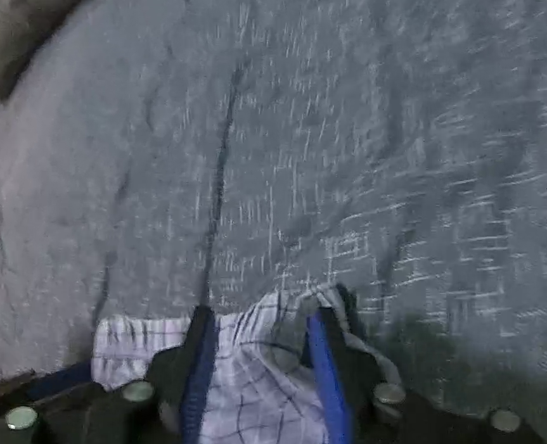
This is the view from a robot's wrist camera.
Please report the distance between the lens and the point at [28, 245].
40.2 cm
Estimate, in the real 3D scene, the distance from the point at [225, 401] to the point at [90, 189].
26.2 cm
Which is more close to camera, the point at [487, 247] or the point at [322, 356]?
The point at [322, 356]
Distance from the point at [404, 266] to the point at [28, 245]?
42.1 cm
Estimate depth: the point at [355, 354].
9.7 cm
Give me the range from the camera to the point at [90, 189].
34.9 cm
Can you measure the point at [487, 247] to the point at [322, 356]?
9.6 cm
